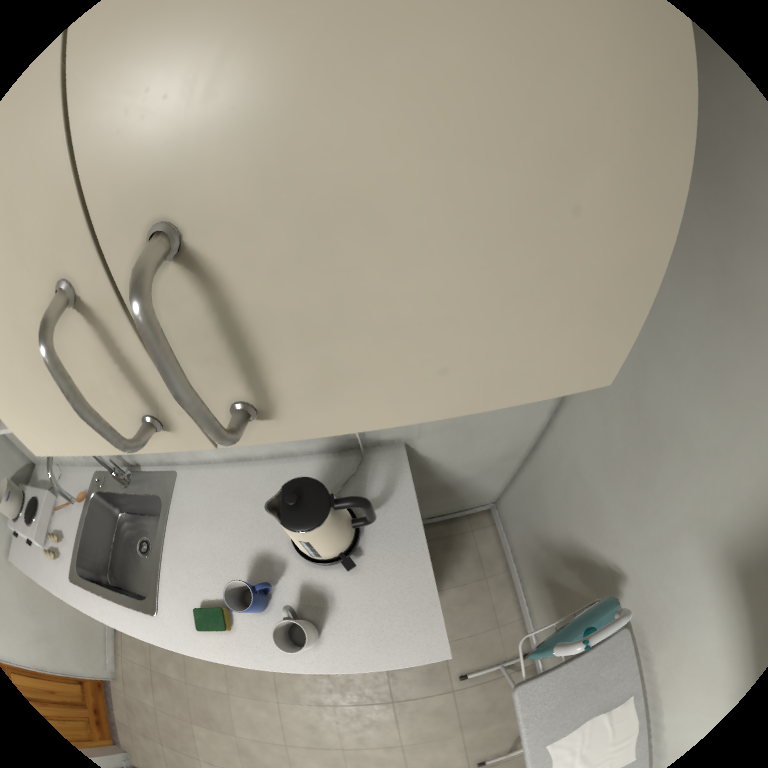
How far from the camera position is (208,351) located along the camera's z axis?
15.0cm

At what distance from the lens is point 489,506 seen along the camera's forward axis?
1.491 meters

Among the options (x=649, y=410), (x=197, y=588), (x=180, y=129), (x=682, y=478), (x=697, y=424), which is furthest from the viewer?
(x=197, y=588)

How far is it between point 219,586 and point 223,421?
67.9 cm

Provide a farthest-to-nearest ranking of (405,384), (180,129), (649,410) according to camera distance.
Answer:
(649,410) → (405,384) → (180,129)

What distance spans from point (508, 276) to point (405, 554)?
66.8cm

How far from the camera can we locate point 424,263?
136mm

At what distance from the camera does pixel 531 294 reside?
15.6 cm

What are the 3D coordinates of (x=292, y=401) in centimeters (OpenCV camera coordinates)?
(-6.3, 1.2, 19.1)

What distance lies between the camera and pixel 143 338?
9.0 cm

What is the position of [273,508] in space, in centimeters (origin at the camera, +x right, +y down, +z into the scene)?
(-22.5, 25.4, 51.9)

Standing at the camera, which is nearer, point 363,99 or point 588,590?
point 363,99

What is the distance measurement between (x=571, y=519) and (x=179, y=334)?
1.139 m

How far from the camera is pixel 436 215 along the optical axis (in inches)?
4.64

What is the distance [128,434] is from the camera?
0.621 feet

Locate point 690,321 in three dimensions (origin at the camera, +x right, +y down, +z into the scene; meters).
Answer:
(0.611, -0.125, 0.327)

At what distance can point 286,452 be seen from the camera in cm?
80.7

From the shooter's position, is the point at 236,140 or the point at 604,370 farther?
the point at 604,370

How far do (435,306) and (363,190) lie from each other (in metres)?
0.074

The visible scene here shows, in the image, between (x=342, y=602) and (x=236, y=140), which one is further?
(x=342, y=602)

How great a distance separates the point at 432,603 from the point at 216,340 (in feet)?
2.239

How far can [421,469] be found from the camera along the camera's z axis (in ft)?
3.307

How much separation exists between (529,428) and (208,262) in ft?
3.448
